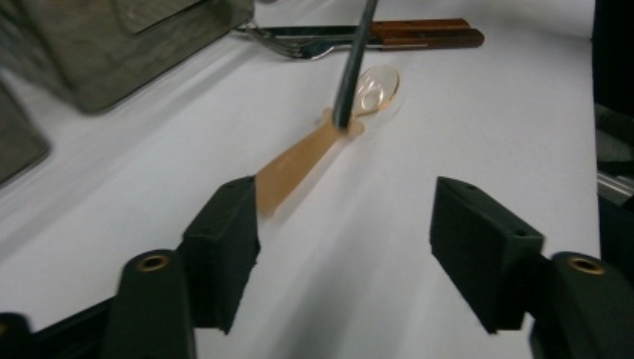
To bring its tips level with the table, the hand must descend 43 mm.
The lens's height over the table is 136 mm.
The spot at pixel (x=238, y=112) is 0 mm above the table.
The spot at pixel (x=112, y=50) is 30 mm above the table.
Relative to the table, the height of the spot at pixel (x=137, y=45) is 26 mm.
